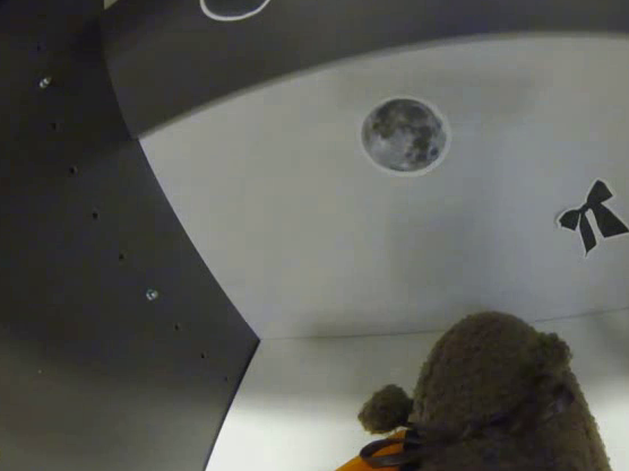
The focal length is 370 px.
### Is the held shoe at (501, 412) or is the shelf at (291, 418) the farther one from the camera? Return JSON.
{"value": "shelf"}

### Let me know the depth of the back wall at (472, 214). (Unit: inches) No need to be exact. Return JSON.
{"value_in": 7}

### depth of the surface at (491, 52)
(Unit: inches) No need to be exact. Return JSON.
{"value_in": 5}

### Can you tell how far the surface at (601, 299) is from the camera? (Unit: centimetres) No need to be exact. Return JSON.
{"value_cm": 17}

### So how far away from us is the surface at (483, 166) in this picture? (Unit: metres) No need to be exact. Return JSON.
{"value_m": 0.15}

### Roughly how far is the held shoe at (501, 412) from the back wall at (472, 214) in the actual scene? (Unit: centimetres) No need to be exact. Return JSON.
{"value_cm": 11}

